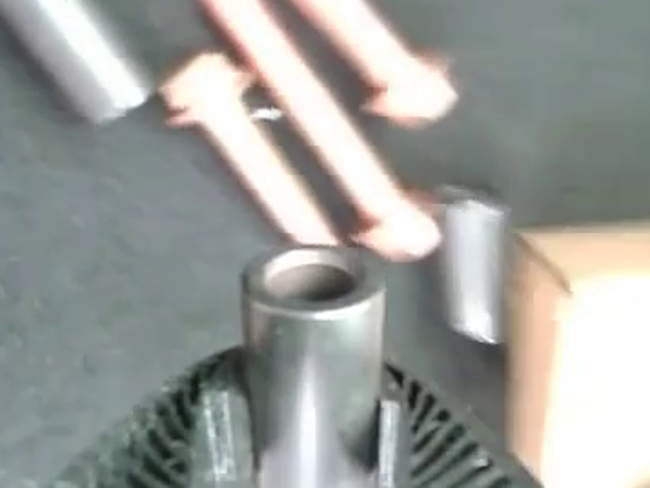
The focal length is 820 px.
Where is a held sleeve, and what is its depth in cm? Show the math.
Pixel: (315, 354)
Edge pixels: (248, 390), (379, 377)
Size in the image = √((379 − 248)² + (390 − 377)²) = 132 px
True size ≈ 1.9 cm
Distance = focal length × true size / size in the image = 820 × 1.9 / 132 = 11.8 cm
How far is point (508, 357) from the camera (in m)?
0.237
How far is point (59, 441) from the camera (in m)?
0.231
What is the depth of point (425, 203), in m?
0.210
